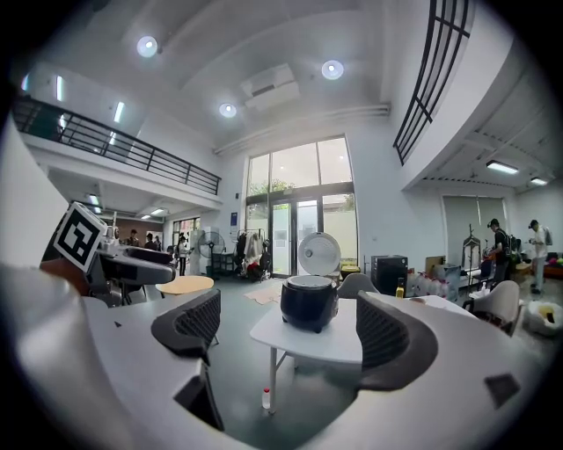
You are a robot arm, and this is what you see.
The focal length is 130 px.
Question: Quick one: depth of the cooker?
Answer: About 0.55 metres.

